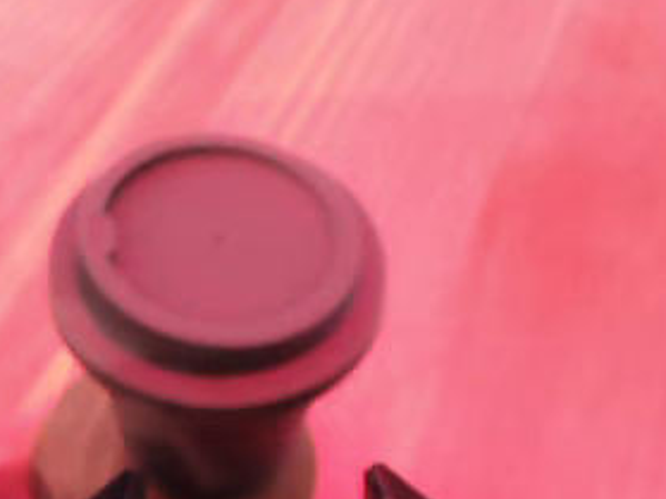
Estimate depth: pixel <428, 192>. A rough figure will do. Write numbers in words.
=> one hundred seventy-two millimetres
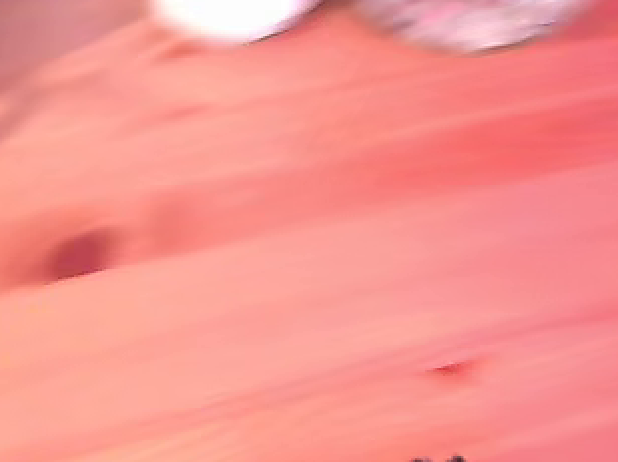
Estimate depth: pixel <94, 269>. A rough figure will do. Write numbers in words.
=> four hundred forty-four millimetres
